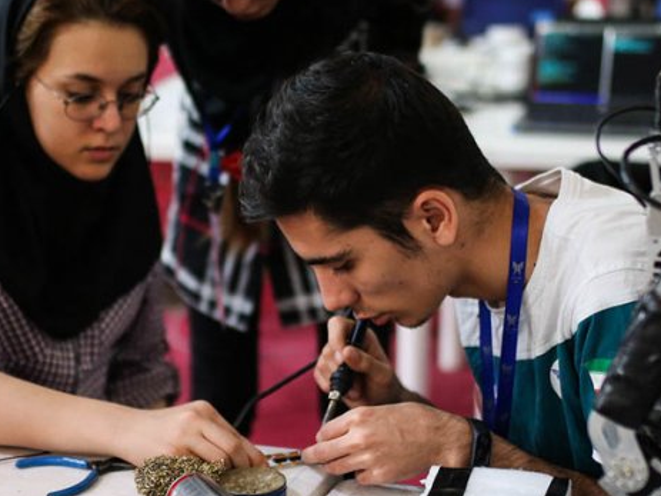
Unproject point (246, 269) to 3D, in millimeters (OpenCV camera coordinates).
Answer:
(-158, 40, 2581)

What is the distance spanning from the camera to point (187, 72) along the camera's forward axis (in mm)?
2490

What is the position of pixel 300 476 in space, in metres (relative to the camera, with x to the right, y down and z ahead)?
(-0.03, 0.26, 1.57)

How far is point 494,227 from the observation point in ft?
5.03

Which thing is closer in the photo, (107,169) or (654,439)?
(654,439)

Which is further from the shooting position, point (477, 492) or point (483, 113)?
point (483, 113)

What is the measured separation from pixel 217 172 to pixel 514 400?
1.08m

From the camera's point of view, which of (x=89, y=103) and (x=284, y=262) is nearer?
(x=89, y=103)

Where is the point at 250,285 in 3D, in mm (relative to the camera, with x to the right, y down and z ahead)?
(-150, 70, 2584)

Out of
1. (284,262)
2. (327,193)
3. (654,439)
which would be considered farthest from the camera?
(284,262)

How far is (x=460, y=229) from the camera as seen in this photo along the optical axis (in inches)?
59.0

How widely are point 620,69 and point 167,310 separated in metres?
1.78

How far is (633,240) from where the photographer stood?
4.65 ft

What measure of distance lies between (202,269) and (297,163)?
125cm

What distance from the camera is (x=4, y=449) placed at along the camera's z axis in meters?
1.68

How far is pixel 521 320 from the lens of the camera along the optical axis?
153 cm

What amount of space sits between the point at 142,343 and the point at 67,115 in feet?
1.54

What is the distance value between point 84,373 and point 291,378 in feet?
1.47

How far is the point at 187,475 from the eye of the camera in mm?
1439

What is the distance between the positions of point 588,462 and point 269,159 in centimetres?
48

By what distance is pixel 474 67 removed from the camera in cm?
363

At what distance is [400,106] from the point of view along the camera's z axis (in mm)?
1402

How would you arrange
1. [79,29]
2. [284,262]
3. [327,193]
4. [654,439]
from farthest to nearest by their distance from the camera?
[284,262], [79,29], [327,193], [654,439]
